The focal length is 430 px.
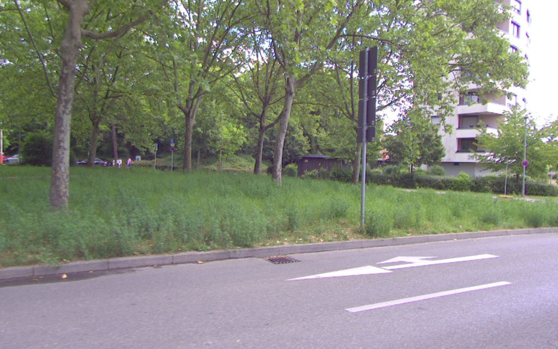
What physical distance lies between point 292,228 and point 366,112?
3.04 m

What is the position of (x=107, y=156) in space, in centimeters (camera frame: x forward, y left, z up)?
(5633, 2310, 229)

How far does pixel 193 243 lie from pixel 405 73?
14428 mm

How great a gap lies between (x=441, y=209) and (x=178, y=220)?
8.45 meters

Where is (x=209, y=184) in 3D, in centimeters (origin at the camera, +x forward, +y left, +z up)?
(1403, 229, -31)

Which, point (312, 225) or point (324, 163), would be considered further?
point (324, 163)

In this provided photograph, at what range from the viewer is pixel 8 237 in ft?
20.6

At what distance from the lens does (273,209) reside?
10.3m

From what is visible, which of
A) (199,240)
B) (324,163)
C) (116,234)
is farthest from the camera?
(324,163)

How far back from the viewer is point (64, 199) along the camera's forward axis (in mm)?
8386

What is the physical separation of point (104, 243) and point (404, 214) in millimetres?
7261

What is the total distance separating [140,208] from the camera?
753 cm

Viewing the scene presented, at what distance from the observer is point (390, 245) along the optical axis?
896cm

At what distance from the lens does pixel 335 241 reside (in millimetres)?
8608

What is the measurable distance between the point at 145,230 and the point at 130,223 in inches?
18.4

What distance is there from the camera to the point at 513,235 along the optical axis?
1121 centimetres

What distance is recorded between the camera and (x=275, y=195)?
1200cm

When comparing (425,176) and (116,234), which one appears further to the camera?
(425,176)

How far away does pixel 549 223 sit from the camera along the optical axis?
1327 cm

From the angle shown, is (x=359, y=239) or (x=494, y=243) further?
(x=494, y=243)

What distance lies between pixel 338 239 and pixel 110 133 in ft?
167

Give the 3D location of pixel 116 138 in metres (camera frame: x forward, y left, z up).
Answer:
(58.86, 22.82, 4.84)

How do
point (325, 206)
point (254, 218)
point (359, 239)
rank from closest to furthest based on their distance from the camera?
1. point (254, 218)
2. point (359, 239)
3. point (325, 206)
